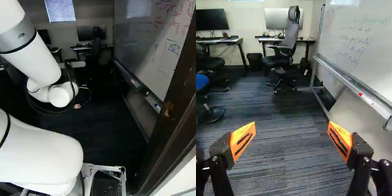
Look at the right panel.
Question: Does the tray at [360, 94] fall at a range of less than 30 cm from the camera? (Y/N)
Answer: N

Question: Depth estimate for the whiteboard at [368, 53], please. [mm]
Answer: The depth is 687 mm.

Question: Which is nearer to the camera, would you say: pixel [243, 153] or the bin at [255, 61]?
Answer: Should be pixel [243, 153].

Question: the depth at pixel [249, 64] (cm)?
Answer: I'd say 255.7 cm.

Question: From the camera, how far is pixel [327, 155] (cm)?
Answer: Pixel [327, 155] sits about 97.8 cm away.

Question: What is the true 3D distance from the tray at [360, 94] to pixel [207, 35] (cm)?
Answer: About 323.6 cm.

